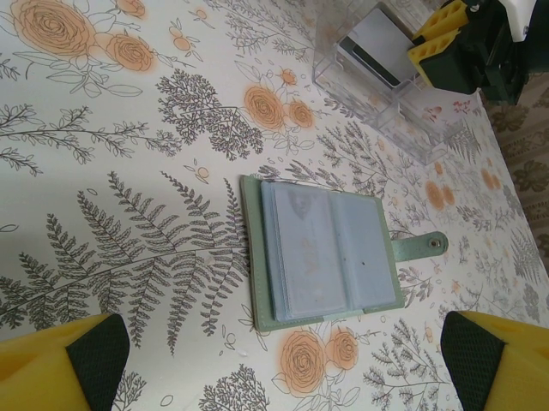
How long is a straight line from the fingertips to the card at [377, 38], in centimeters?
32.2 centimeters
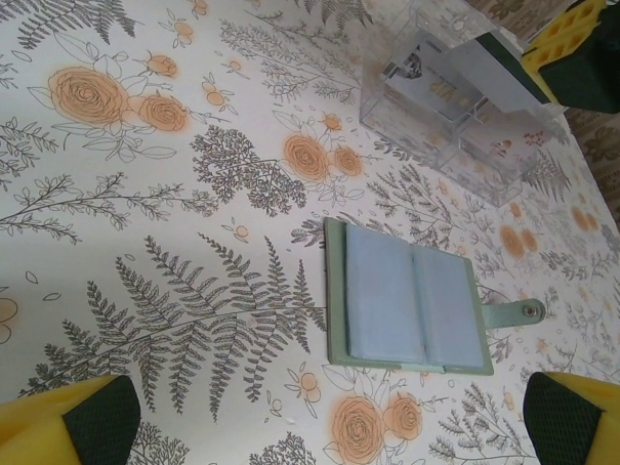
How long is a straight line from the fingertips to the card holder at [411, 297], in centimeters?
21.6 centimeters
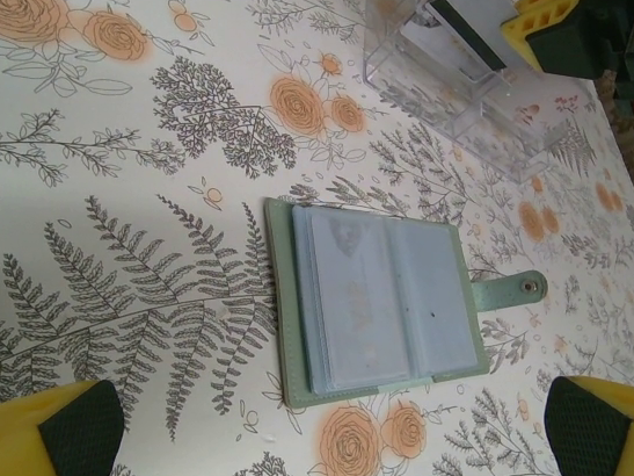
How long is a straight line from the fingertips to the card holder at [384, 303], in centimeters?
16.3 centimeters
